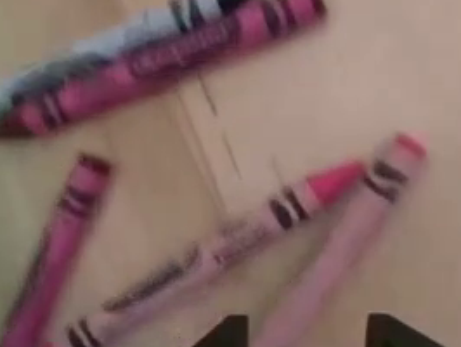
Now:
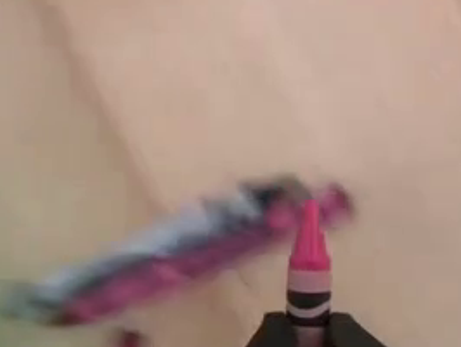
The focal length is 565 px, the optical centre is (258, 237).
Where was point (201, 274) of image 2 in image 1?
[160, 82]
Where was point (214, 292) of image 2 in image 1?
[171, 107]
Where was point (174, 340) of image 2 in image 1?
[124, 161]
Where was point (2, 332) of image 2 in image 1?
out of view
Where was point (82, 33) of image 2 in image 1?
out of view
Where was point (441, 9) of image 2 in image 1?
out of view
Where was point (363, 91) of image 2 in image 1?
out of view
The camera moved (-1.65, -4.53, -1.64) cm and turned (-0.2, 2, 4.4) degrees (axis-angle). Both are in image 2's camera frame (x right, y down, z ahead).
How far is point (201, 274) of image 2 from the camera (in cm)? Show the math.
Match in image 1: (160, 82)
Lens distortion: small
With the camera's turn undone = (160, 82) rotated by (0.2, -2, -4.4) degrees = (128, 88)
Shift in y = 88 − 274 = -186 px
Pixels from centre = 88 − 237 = -149 px
Depth = (focal length × move down − pixels from centre × move ahead) / shift = (565 × (-4.53) − (-149) × (-1.64)) / (-186) = (-2559.45 − 244.36) / (-186) = -2803.81 / (-186) = 15.1 cm
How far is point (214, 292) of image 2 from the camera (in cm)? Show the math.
Match in image 1: (171, 107)
Lens distortion: small
With the camera's turn undone = (171, 107) rotated by (0.2, -2, -4.4) degrees = (141, 112)
Shift in y = 112 − 292 = -180 px
Pixels from centre = 112 − 237 = -125 px
Depth = (focal length × move down − pixels from centre × move ahead) / shift = (565 × (-4.53) − (-125) × (-1.64)) / (-180) = (-2559.45 − 205) / (-180) = -2764.45 / (-180) = 15.4 cm
